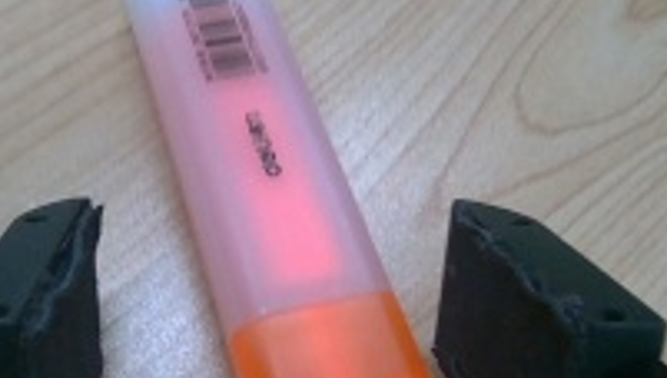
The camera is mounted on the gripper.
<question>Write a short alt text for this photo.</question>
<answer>A translucent pen-like marker lies on a light wood-grain surface between two black gripper fingers.</answer>
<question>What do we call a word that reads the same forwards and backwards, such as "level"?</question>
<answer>It is called a palindrome.</answer>
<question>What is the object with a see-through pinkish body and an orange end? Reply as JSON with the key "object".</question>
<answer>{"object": "highlighter"}</answer>
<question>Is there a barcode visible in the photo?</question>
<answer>Yes, a barcode is printed near the top of the photo.</answer>
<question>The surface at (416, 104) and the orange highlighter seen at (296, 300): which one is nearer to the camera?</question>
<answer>the orange highlighter seen at (296, 300)</answer>
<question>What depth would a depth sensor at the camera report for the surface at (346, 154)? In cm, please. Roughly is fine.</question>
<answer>approx. 13 centimetres</answer>
